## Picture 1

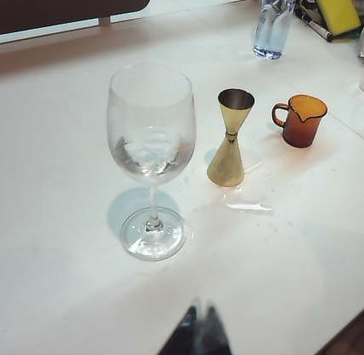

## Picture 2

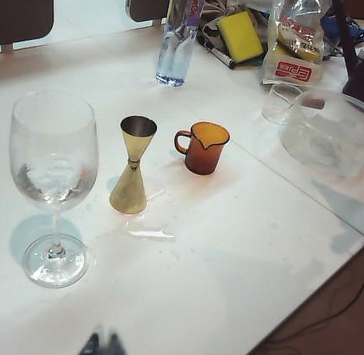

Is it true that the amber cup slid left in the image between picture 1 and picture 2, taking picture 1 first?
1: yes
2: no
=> 1
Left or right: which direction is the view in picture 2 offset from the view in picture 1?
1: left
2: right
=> 2
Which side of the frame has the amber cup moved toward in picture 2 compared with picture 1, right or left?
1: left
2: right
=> 1
